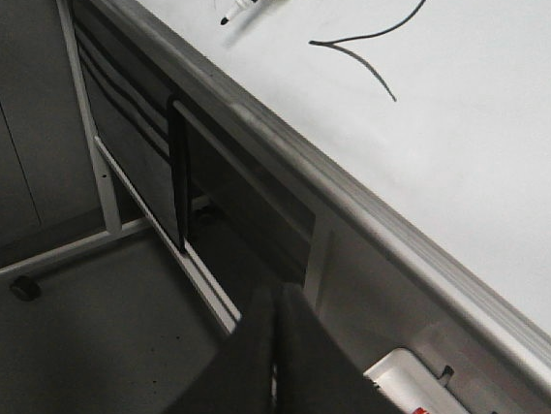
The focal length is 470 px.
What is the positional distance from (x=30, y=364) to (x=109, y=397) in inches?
8.52

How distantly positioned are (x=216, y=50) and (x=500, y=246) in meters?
0.280

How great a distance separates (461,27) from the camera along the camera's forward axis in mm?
280

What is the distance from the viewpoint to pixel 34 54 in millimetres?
946

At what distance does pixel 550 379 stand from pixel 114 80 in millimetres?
708

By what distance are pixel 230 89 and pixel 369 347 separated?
25.2cm

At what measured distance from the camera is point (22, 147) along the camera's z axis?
1.078 meters

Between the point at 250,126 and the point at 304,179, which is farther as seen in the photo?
the point at 250,126

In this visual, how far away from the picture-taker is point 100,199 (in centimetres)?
127.2

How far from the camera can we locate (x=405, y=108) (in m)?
0.289

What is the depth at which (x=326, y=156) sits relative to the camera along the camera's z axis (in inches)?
12.38

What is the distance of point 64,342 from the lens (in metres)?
1.189

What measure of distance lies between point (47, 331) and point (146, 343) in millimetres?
250

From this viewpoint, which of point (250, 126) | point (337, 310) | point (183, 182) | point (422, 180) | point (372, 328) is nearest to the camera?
point (422, 180)

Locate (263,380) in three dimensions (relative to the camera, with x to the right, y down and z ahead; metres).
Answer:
(-0.002, 0.027, 0.075)

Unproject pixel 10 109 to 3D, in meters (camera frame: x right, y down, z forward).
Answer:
(-0.555, -0.205, 1.001)

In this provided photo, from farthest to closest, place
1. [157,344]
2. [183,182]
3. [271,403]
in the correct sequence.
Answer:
1. [157,344]
2. [183,182]
3. [271,403]

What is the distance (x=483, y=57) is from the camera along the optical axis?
0.879 ft

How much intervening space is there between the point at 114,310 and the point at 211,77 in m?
1.015

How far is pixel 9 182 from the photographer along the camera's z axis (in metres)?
1.123

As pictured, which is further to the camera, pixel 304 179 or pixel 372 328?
pixel 372 328

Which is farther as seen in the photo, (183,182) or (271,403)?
(183,182)

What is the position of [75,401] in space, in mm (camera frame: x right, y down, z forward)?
(-445, 432, 1082)
